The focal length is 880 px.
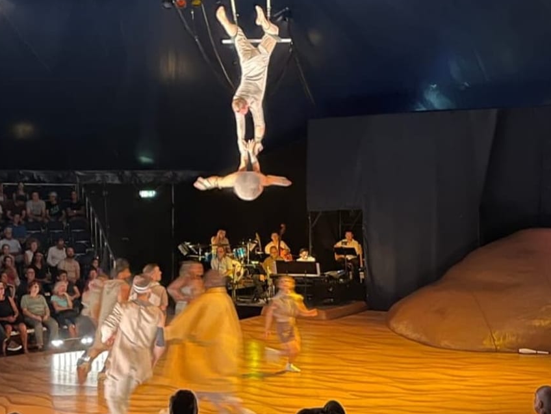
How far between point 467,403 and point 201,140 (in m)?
9.86

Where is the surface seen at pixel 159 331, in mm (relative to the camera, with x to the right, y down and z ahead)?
(-980, 1046, 7381)

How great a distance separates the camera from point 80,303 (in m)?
12.6

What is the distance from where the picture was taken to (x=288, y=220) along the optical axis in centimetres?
1914

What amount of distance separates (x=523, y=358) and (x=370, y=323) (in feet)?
10.6

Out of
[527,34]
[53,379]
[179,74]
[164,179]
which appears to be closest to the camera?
[53,379]

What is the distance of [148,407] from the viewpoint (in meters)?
8.37

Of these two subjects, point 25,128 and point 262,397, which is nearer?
point 262,397

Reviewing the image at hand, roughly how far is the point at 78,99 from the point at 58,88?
0.47 m

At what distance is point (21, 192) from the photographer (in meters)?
15.8

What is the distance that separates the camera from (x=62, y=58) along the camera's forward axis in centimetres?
1468

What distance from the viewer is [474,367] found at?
1060 centimetres

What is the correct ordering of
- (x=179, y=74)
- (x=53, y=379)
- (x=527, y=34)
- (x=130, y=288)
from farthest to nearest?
(x=179, y=74) > (x=527, y=34) > (x=53, y=379) > (x=130, y=288)

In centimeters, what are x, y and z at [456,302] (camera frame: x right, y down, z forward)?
(257, 135, 1248)

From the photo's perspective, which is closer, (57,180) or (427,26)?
(427,26)

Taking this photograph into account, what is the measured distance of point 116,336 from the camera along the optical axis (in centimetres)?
743

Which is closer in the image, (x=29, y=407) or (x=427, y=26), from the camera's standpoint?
(x=29, y=407)

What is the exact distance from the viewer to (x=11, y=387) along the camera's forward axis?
30.7ft

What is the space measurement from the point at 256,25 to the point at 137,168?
4778 mm

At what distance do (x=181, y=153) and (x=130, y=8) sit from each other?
3.96 meters

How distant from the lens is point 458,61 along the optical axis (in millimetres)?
14118

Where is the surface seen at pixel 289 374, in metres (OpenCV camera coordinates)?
(0.16, 1.92, 10.04)

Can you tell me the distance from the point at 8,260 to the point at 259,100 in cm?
421
